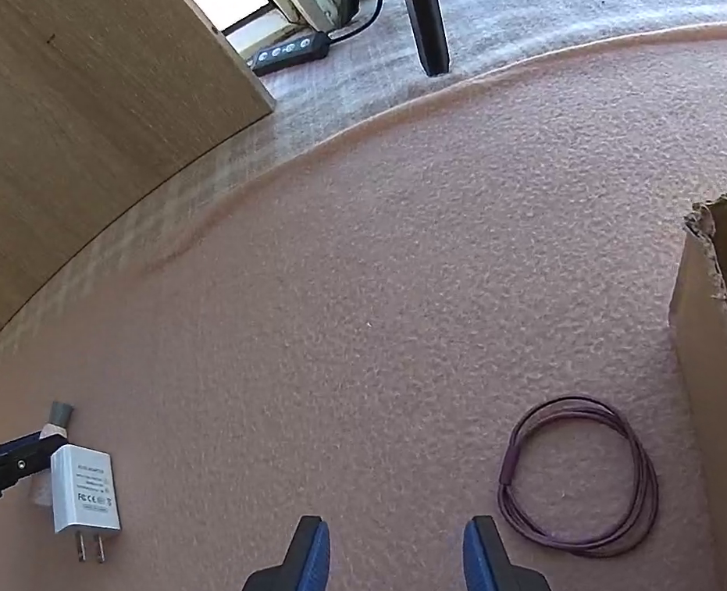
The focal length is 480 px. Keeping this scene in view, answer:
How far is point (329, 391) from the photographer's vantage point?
0.190 metres

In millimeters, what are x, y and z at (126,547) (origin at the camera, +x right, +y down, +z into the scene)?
(-130, 125, 208)

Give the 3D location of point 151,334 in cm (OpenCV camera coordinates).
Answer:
(-12.5, 1.8, 26.6)

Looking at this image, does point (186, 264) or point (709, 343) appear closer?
point (709, 343)

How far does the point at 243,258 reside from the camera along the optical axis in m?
0.253

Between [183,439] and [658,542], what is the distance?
20.9cm

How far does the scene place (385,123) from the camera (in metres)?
0.251

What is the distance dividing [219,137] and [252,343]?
182 millimetres

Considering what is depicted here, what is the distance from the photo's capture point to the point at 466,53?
0.259 metres

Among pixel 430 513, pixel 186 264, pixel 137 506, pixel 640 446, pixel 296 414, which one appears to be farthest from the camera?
pixel 186 264

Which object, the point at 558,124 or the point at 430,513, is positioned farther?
the point at 558,124

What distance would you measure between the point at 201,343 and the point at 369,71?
0.197 metres

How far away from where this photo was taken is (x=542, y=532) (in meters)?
0.129

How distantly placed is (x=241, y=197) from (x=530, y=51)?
0.185 metres

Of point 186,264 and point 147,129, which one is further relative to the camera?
point 147,129

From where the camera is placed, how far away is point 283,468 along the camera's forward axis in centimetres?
18.4

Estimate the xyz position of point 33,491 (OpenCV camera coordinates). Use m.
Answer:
(-0.236, 0.120, 0.260)

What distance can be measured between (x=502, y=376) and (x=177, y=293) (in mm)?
194

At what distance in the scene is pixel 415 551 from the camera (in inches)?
5.74

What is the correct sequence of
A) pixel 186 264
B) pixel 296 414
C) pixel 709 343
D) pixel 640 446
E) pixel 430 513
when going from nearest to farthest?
pixel 709 343 < pixel 640 446 < pixel 430 513 < pixel 296 414 < pixel 186 264

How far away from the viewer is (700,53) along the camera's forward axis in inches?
7.36

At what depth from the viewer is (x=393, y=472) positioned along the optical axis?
163mm

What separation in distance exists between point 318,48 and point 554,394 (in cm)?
29.2
